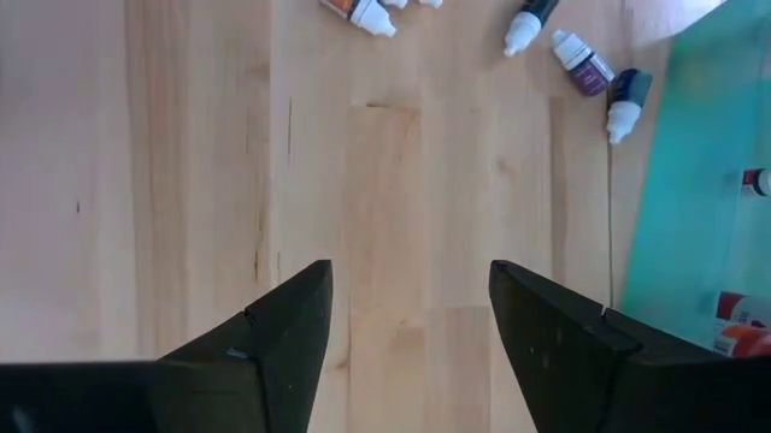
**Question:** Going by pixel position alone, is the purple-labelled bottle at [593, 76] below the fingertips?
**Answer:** no

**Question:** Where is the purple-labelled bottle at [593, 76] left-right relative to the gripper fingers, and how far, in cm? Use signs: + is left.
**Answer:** -12.0

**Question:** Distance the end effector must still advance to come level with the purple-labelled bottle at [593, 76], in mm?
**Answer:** 164

